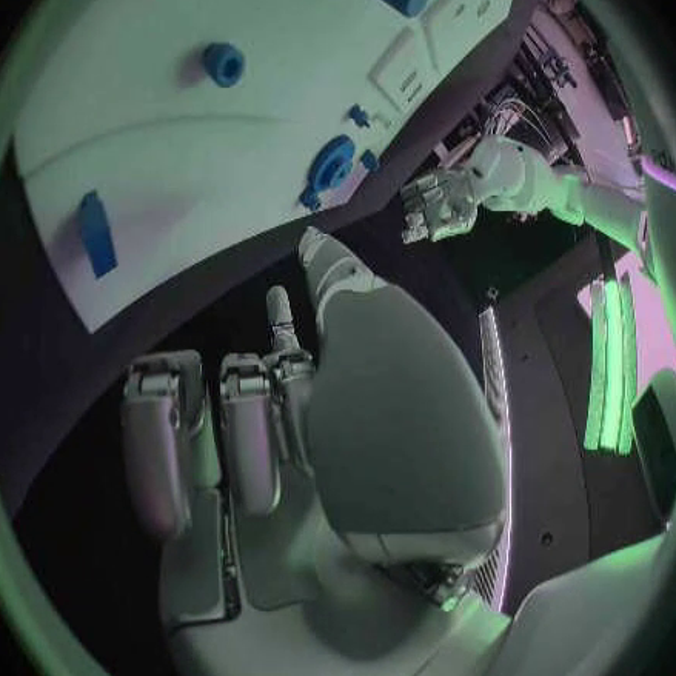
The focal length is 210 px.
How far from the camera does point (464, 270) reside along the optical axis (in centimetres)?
231.4

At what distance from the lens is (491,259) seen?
7.006 ft

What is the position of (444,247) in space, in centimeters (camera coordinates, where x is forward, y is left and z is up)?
(232.3, -134.3, 91.4)

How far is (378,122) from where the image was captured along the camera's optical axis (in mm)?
197

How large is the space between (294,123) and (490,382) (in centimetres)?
217.6

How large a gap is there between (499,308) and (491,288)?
0.780 feet

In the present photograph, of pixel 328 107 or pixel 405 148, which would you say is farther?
pixel 405 148

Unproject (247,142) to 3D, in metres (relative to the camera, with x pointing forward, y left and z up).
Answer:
(0.103, 0.058, 0.101)

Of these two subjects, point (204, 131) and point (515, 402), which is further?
point (515, 402)

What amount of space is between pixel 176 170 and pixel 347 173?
0.183 metres

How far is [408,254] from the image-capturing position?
5.498ft

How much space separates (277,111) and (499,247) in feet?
9.705

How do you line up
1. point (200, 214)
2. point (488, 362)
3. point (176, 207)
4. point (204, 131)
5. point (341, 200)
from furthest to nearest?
point (488, 362), point (341, 200), point (200, 214), point (176, 207), point (204, 131)

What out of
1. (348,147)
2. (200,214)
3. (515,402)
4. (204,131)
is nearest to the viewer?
(204,131)

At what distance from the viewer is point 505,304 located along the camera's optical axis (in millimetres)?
2098

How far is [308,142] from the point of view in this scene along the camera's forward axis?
0.149 meters

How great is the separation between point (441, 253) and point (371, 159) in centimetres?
239.4

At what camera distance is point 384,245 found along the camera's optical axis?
58.80 inches

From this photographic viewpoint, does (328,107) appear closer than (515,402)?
Yes

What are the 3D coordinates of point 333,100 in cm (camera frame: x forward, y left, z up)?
(12.4, 0.3, 15.2)

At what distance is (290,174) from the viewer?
0.554ft

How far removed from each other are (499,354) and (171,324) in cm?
241.8

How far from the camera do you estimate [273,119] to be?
102 millimetres
